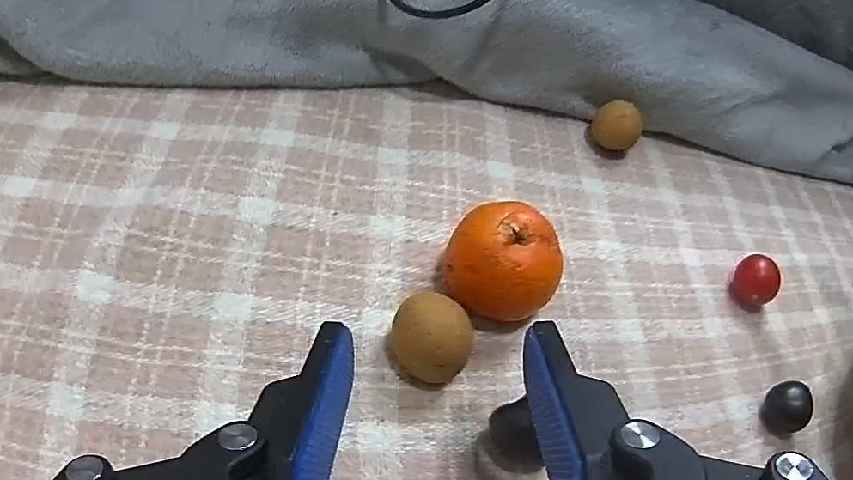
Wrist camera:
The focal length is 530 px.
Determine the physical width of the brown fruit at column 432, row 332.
Around 2.5 centimetres across.
